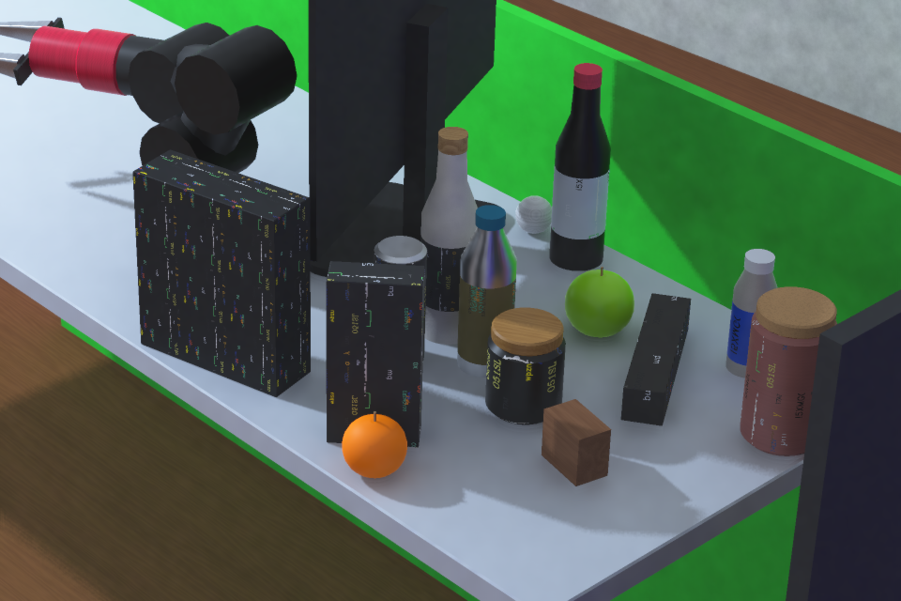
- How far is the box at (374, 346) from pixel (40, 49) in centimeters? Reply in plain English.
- Straight line: 63cm.
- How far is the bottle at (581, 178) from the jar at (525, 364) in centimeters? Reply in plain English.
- Straight line: 32cm.
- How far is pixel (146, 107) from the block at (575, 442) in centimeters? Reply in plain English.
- Straight line: 67cm.
